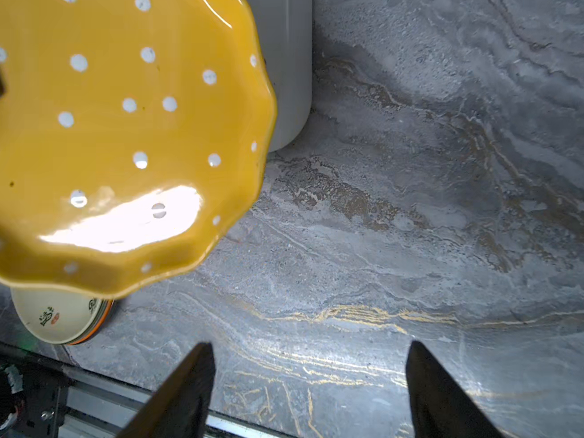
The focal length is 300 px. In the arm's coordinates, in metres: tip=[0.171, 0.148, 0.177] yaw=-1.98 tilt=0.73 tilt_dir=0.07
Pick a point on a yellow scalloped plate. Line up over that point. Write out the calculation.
Yellow scalloped plate: pixel (87, 188)
Spot straight below the gripper: (382, 285)
Offset right in the picture ~ -0.141 m
Offset up in the picture ~ 0.064 m
Picture right, in the arm's axes = (cos(yaw), sin(yaw)) = (cos(-1.98), sin(-1.98)) = (-0.398, -0.917)
Picture up, in the arm's axes = (-sin(yaw), cos(yaw)) = (0.917, -0.398)
Move = offset right * picture right + offset up * picture up = -0.141 * (-0.398, -0.917) + 0.064 * (0.917, -0.398) = (0.115, 0.104) m
New position = tip + move = (0.171, 0.148) + (0.115, 0.104) = (0.286, 0.252) m
Length of the move = sqrt(0.115**2 + 0.104**2) = 0.155 m
Lined up already (within 0.02 m)? 0.155 >= 0.02, so no
